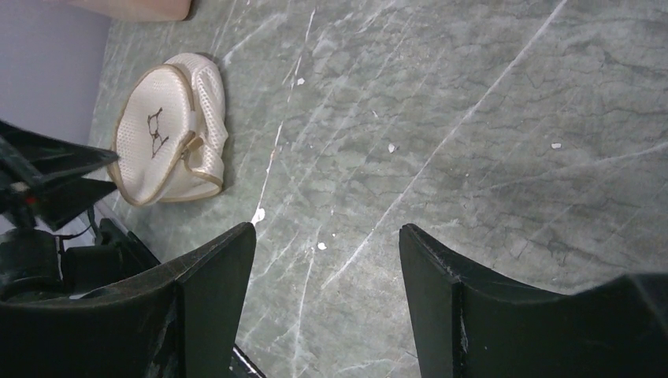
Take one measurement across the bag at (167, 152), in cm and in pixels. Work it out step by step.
Actual span ≈ 16.1 cm
Opposite edges: (159, 65), (173, 202)
Span in the image = sqrt((173 - 159)^2 + (202 - 65)^2) = 138 px
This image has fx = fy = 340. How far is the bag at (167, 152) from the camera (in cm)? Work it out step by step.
Depth = focal length * actual span / span in the image = 340 * 16.1 / 138 = 39.7 cm
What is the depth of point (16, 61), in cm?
53.7
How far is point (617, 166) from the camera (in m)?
0.162
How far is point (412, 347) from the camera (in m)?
0.219
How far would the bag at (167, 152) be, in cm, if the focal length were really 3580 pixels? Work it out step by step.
Depth = focal length * actual span / span in the image = 3580 * 16.1 / 138 = 417.7 cm
